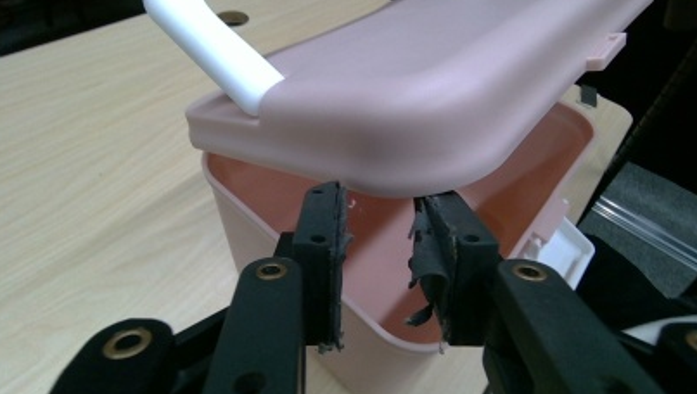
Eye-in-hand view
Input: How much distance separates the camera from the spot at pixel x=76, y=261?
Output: approximately 11.3 inches
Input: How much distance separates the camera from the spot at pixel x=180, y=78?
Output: approximately 17.4 inches
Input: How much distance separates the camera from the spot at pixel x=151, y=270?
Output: approximately 11.3 inches
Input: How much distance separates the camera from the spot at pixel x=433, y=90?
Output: approximately 3.5 inches
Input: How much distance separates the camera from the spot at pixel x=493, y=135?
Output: approximately 3.8 inches
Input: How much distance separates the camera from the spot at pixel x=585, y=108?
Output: approximately 18.9 inches
